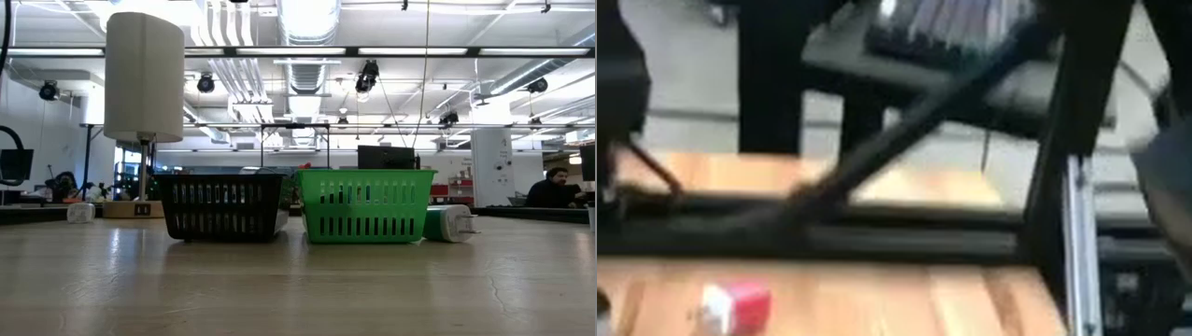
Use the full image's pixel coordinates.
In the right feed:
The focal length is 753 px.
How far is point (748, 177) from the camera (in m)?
0.662
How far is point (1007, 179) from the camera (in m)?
0.753
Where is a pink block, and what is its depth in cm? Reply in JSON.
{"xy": [734, 309], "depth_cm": 48.9}
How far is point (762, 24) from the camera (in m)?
0.800
